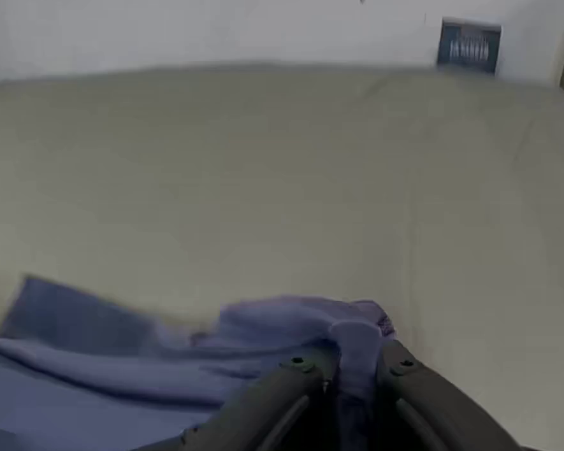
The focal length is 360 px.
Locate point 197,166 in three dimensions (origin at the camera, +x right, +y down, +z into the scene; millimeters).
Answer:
(-137, -91, 570)

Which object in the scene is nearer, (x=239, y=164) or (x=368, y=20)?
(x=239, y=164)

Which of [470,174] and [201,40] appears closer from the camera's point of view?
[470,174]

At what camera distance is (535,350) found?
11.55 inches

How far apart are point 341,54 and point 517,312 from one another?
808 mm

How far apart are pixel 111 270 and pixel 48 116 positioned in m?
0.630

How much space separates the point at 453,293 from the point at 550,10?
2.958 feet

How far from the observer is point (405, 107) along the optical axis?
65.5 centimetres

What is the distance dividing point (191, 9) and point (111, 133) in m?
0.441

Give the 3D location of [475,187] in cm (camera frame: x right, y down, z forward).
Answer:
(27.7, -5.1, 46.6)

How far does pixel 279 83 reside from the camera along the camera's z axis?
78.8 cm

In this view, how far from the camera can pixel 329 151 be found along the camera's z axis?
0.567 m

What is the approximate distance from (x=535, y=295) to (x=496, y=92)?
0.567 metres

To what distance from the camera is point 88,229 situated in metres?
0.488

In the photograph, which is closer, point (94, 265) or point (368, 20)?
point (94, 265)

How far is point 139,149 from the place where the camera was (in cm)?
62.5

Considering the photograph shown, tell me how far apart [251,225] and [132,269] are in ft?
0.527

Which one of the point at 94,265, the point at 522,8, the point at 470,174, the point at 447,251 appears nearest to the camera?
the point at 447,251

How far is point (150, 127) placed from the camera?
0.684m

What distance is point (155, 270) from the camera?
0.428 meters

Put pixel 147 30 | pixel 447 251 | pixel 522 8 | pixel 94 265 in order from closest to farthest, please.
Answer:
pixel 447 251, pixel 94 265, pixel 522 8, pixel 147 30

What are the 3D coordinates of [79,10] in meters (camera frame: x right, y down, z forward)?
(-0.658, -0.615, 0.887)

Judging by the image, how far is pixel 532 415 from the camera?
0.253 meters
